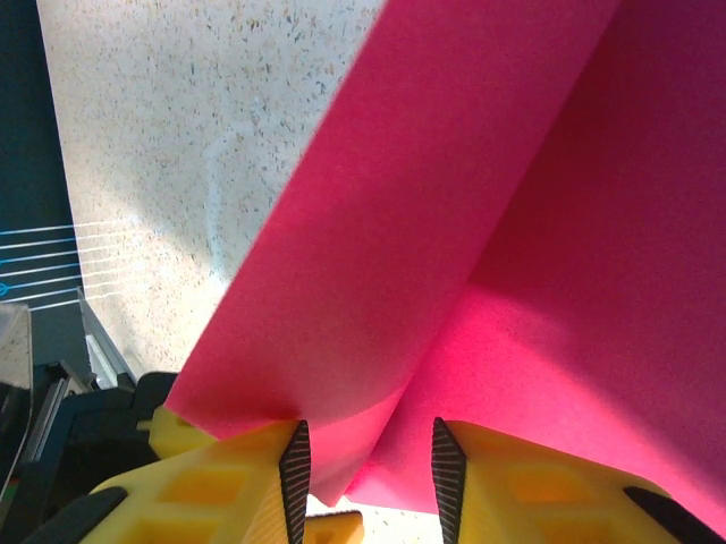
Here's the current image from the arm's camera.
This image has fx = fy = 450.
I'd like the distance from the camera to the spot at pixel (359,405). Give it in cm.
About 10.9 centimetres

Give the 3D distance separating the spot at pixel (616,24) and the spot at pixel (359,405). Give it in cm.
About 9.6 centimetres

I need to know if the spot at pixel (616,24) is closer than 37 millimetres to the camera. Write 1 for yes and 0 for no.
0

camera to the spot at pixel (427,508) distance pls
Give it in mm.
About 150 millimetres

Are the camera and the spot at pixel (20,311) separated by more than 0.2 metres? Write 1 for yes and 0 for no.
0

